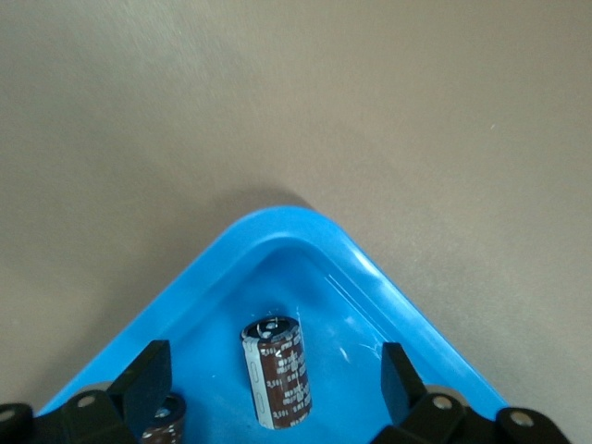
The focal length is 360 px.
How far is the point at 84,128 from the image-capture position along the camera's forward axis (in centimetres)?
17.6

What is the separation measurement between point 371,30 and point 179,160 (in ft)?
0.372

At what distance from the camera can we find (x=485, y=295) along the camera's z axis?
19.4cm

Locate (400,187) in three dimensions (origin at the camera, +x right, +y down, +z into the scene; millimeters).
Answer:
(52, -20, 184)

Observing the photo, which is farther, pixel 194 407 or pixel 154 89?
pixel 194 407

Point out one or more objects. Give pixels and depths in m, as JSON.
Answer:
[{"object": "electrolytic capacitor", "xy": [277, 371], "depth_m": 0.173}]

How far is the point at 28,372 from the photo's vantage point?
0.194 metres

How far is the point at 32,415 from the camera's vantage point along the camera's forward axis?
0.101 meters

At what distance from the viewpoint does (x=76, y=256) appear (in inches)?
7.29

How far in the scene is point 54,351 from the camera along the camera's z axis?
19.3 cm

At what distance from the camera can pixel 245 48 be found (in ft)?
0.565

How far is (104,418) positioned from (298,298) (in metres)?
0.109

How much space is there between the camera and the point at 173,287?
0.513 feet

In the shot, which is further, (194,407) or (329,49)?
(194,407)

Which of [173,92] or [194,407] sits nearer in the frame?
[173,92]

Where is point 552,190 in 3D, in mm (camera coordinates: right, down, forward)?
(133, -19, 187)

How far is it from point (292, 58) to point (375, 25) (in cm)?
4.3

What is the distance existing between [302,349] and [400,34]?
6.46 inches
